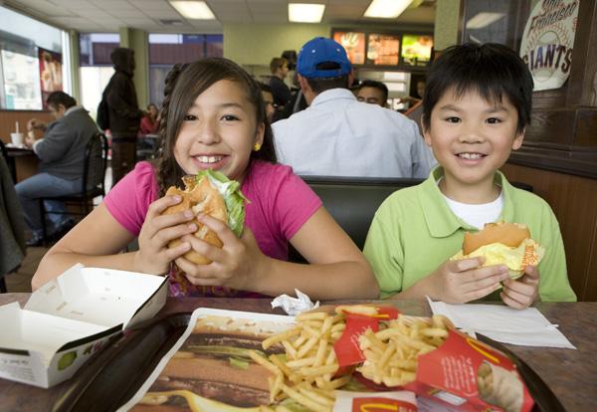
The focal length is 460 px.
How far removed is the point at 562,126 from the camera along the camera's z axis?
2.00 m

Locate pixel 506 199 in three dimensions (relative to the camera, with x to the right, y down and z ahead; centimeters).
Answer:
(60, -2, 133)

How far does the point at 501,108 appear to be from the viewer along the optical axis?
4.18 ft

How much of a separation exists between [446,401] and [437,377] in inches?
1.9

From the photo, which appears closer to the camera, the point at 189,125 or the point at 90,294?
the point at 90,294

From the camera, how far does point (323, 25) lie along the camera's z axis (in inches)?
390

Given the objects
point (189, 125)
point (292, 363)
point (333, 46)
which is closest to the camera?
point (292, 363)

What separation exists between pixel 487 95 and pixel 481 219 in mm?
357

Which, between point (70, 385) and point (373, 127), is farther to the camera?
point (373, 127)

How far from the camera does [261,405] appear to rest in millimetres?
547

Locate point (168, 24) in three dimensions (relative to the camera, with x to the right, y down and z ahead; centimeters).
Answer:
(-305, -427, 1080)

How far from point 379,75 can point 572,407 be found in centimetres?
930

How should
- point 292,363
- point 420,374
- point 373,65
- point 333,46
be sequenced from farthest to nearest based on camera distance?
point 373,65, point 333,46, point 292,363, point 420,374

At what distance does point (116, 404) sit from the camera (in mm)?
546

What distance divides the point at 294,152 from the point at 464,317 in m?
1.50

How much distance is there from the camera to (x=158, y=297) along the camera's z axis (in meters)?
0.82

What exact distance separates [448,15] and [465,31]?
4.74ft

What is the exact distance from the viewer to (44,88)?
10.9 metres

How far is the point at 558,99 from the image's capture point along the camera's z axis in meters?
2.15

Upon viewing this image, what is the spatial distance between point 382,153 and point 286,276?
1.35m

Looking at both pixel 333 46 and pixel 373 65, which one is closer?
pixel 333 46

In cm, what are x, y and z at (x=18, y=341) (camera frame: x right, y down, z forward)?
(-42, 20, 69)

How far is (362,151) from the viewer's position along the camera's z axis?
2.22 meters
